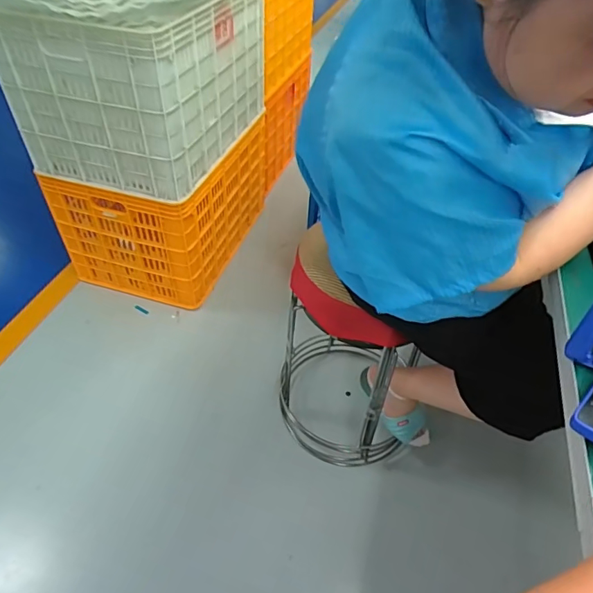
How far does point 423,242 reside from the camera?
1.526 ft

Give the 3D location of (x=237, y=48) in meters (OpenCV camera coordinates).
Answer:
(-0.164, -0.685, 1.287)

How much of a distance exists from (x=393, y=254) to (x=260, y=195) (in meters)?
1.350

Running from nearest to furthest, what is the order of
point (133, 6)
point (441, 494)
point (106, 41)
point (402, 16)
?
point (402, 16)
point (133, 6)
point (106, 41)
point (441, 494)

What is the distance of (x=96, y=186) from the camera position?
51.18 inches

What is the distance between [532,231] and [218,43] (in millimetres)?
996

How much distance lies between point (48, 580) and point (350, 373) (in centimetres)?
83.9

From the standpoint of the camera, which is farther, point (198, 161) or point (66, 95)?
point (198, 161)

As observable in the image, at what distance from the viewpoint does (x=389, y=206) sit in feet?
1.456

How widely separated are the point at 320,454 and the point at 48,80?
1130mm

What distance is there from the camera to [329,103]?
0.438 m

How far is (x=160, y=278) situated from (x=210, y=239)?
204mm

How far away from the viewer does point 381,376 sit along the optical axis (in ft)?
2.992

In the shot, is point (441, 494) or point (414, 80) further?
point (441, 494)

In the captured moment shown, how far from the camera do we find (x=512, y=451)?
3.665 ft

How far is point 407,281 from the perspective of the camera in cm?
51.5

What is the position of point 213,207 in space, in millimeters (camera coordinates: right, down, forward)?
(-251, -268, 1401)

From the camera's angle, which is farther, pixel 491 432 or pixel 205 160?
pixel 205 160

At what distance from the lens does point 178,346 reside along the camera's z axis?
1414 mm

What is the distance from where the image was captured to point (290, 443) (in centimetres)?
123.1

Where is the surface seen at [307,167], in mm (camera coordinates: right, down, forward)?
(13, -144, 518)

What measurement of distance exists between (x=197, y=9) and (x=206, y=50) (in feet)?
0.338

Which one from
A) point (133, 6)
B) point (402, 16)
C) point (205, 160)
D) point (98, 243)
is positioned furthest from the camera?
point (98, 243)
